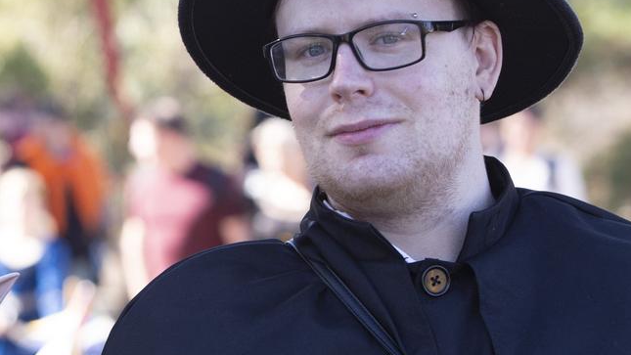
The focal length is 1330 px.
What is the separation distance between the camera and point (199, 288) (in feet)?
7.80

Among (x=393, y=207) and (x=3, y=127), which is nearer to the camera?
(x=393, y=207)

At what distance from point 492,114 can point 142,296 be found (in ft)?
3.08

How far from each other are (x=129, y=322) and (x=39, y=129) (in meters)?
8.84

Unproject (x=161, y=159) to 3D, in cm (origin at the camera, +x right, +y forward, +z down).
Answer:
(-87, 756, -10)

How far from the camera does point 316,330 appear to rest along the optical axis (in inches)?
90.6

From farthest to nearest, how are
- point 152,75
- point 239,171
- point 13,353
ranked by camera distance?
point 152,75 > point 239,171 > point 13,353

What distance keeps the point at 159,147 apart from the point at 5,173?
1.08 meters

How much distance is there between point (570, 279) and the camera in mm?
2394

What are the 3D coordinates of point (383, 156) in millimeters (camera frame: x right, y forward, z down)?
(118, 2373, -36)

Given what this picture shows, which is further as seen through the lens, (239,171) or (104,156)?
(104,156)

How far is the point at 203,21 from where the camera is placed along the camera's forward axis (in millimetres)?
2778

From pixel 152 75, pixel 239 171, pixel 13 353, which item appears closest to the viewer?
pixel 13 353

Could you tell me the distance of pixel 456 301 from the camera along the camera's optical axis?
2.38 meters

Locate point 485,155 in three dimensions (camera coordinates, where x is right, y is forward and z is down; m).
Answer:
(0.33, 2.65, -0.04)

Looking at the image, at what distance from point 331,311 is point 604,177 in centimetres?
2202

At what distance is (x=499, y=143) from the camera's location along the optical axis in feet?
30.7

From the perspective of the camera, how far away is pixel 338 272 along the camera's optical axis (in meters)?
2.41

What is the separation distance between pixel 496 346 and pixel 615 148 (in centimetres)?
2159

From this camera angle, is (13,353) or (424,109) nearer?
(424,109)

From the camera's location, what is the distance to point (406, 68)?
7.82ft

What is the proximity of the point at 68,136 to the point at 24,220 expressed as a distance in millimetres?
4054

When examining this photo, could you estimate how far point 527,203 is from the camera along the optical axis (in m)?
2.58
